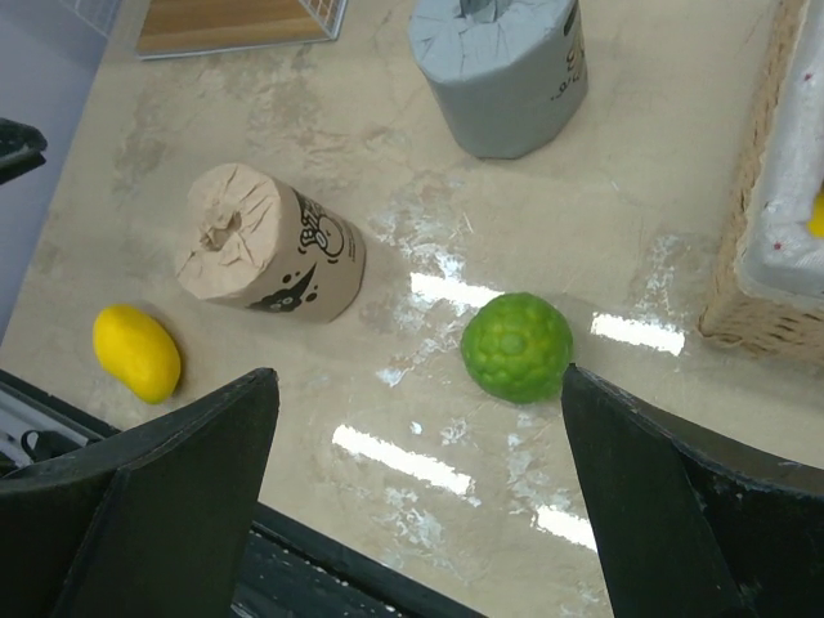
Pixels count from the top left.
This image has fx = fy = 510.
Question: If the camera were centred on the green fruit at (516,344) and should pan to centre the tan paper-wrapped roll, which pan direction would be an error, right or left?
Answer: right

Question: If a pan meant to centre the tan paper-wrapped roll went the wrong way, which edge of the view would the tan paper-wrapped roll drift toward, left or right?
Answer: left

Question: With the camera's leftward direction counted as positive, is the sideways correction the gripper needs to line up with the green fruit at (516,344) negative or positive?
Answer: negative

